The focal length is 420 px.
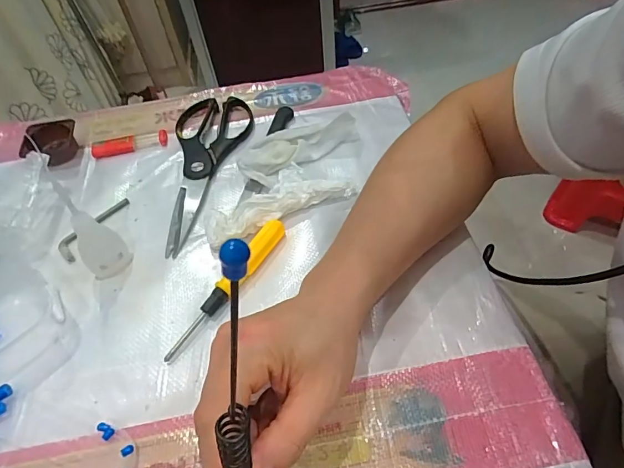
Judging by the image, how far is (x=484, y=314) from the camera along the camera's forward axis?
31.6cm

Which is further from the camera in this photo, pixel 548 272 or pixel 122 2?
pixel 122 2

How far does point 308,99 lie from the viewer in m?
0.516

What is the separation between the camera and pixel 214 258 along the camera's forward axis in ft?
1.222

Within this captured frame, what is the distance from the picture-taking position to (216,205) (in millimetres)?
418

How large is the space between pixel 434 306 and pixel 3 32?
4.184ft

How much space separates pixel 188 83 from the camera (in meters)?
2.004

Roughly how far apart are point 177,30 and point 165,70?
193 millimetres

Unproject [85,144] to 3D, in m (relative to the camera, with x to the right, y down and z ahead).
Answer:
(-0.268, -0.106, 0.491)

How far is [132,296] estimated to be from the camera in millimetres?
352

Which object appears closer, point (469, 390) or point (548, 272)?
point (469, 390)

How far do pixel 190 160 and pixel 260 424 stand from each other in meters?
0.294

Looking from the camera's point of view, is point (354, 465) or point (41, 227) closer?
point (354, 465)

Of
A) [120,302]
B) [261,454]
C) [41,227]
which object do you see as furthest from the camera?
[41,227]

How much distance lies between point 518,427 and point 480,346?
0.055 m

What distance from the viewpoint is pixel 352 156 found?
0.440 m

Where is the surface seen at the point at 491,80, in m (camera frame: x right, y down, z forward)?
(0.154, -0.131, 0.357)

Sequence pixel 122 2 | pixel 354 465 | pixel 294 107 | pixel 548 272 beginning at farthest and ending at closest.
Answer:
pixel 122 2
pixel 548 272
pixel 294 107
pixel 354 465

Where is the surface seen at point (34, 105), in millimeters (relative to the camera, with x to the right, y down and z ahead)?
(-740, -342, 1111)

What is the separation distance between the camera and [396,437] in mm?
269

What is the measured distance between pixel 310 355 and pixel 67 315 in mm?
235

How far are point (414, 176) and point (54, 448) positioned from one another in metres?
0.323

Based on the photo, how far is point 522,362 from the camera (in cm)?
29.4
